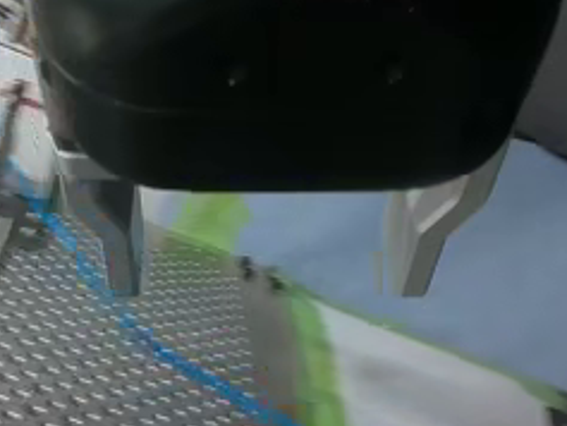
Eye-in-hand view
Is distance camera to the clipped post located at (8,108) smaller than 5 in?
No
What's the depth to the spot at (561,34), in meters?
About 1.249 m
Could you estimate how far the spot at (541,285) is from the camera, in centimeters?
About 99.4 cm
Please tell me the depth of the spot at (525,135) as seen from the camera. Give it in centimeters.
About 126.3 cm
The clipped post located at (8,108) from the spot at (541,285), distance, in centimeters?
About 85.9 cm
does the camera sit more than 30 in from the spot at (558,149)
Yes
